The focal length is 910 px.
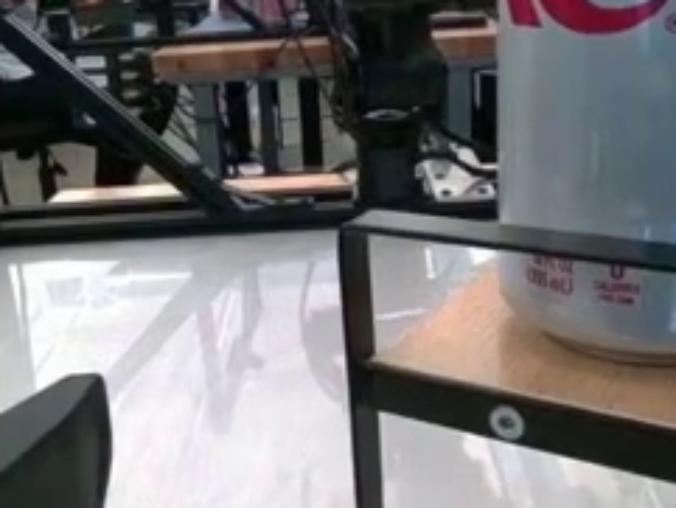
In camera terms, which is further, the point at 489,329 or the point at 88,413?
the point at 489,329

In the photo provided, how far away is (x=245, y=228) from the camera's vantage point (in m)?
0.82

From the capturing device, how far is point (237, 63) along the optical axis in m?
2.47

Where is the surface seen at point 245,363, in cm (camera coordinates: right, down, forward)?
(-5.9, 6.9, 56.7)

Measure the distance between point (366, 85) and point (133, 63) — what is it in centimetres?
193.6

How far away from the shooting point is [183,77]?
247.5 centimetres

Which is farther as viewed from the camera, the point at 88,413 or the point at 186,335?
the point at 186,335

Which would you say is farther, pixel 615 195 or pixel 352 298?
pixel 352 298

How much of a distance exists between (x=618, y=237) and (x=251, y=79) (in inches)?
103.88

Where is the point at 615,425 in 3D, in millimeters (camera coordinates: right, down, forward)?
(53, 33, 175)

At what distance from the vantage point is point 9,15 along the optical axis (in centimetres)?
77.2

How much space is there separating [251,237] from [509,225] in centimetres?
63.4

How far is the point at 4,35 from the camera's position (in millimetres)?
771

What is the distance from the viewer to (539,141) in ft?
0.60

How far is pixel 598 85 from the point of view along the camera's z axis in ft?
0.55

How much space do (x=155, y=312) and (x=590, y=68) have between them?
0.52 meters

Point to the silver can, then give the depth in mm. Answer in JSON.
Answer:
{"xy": [640, 49], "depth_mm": 163}

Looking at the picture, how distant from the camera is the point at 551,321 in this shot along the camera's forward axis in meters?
0.19
